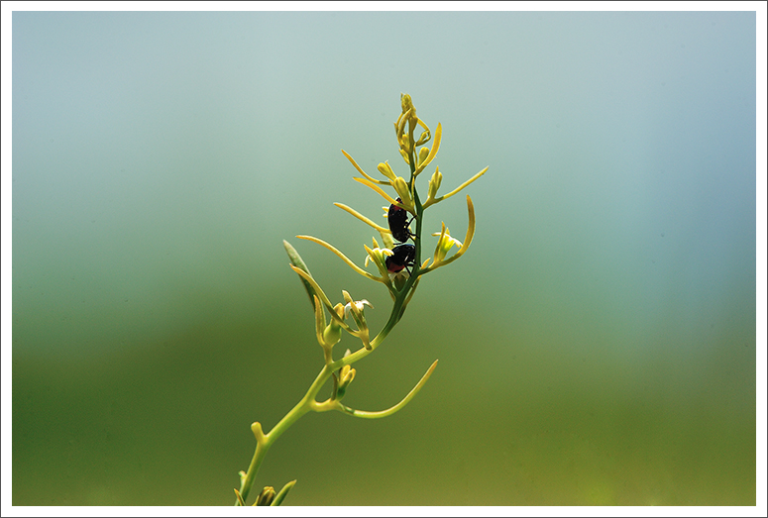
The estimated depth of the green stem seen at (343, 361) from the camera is three inches.
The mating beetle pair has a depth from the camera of three inches.
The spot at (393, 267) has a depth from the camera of three inches.
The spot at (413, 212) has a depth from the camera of three inches.
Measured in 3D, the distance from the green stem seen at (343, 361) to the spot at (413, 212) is one inch.
